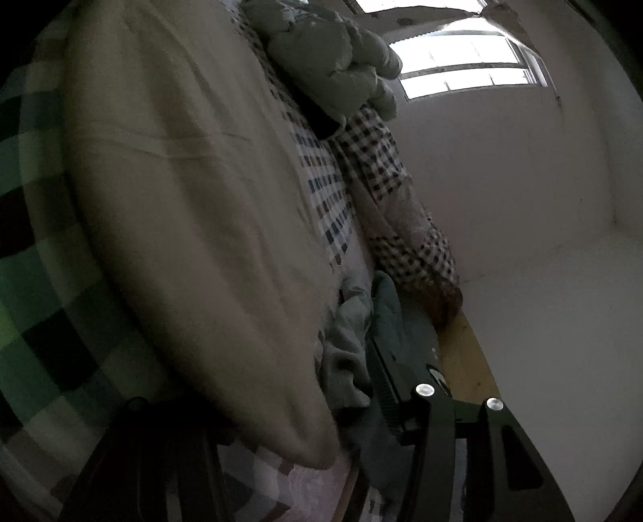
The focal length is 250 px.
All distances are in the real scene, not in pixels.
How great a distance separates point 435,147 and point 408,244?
70.4 centimetres

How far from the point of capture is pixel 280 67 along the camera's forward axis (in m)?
0.45

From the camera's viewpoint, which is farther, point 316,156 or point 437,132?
point 437,132

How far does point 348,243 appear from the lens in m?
0.54

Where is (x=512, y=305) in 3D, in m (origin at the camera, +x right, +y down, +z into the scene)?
(1.068, 0.146, 1.035)

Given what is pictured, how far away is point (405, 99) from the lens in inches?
40.79

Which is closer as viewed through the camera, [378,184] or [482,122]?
[378,184]

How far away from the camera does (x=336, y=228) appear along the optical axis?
47.4cm

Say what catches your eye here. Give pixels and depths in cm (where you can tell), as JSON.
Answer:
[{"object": "small-checked quilt", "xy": [402, 225], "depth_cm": 87.3}, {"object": "crumpled pale green cloth", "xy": [350, 341]}]

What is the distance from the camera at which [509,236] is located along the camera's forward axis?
48.93 inches

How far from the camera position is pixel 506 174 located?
42.56 inches

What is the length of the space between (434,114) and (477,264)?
96.1 centimetres

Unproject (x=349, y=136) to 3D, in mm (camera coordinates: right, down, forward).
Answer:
(110, -486, 744)

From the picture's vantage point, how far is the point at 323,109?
0.53 m

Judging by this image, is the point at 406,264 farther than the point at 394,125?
No

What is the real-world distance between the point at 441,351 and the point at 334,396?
3.187ft

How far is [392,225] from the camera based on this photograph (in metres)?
0.88

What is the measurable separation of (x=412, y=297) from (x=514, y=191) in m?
1.04
